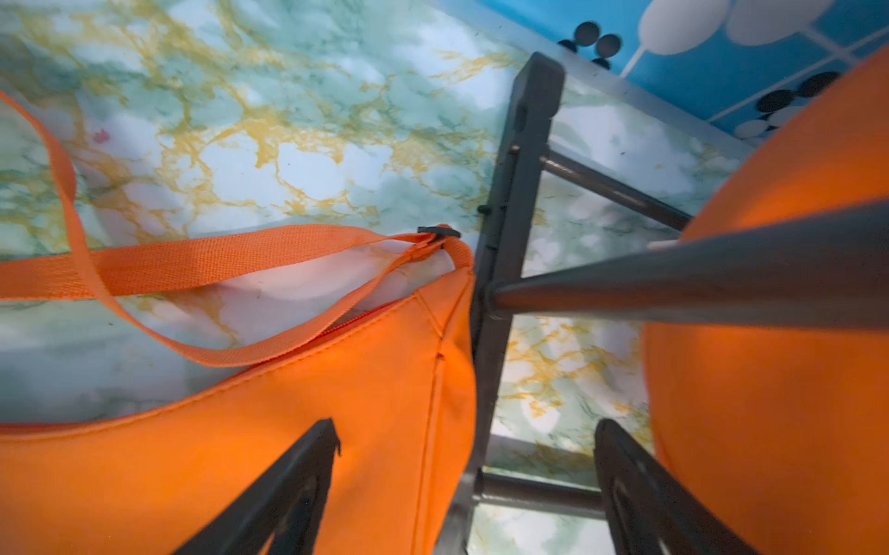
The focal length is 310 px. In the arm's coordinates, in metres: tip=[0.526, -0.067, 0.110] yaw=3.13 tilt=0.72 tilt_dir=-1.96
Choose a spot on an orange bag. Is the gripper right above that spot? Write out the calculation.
Orange bag: at (230, 456)
Going straight down, the gripper lands at: (421, 396)
Offset right in the image ~ -0.079 m
Offset up in the image ~ -0.019 m
Image right, in the arm's axes = (cos(yaw), sin(yaw)) = (cos(3.13), sin(3.13)) = (-1.000, 0.012)
Image up, in the arm's axes = (-sin(yaw), cos(yaw)) = (-0.012, -1.000)
Move = offset right * image right + offset up * image up = -0.079 * (-1.000, 0.012) + (-0.019) * (-0.012, -1.000) = (0.079, 0.018) m
New position = tip + move = (0.526, -0.067) + (0.079, 0.018) = (0.605, -0.049) m
Length of the move = sqrt(0.079**2 + 0.018**2) = 0.081 m
Lined up (within 0.02 m)? 0.081 >= 0.02, so no
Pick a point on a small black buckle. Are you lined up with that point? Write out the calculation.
Small black buckle: at (438, 232)
Going straight down, the gripper lands at: (421, 396)
Offset right in the image ~ 0.010 m
Offset up in the image ~ 0.081 m
Image right, in the arm's axes = (cos(yaw), sin(yaw)) = (cos(3.13), sin(3.13)) = (-1.000, 0.012)
Image up, in the arm's axes = (-sin(yaw), cos(yaw)) = (-0.012, -1.000)
Move = offset right * image right + offset up * image up = 0.010 * (-1.000, 0.012) + 0.081 * (-0.012, -1.000) = (-0.011, -0.081) m
New position = tip + move = (0.526, -0.067) + (-0.011, -0.081) = (0.515, -0.148) m
Length of the move = sqrt((-0.011)**2 + (-0.081)**2) = 0.082 m
Lined up (within 0.02 m)? 0.082 >= 0.02, so no
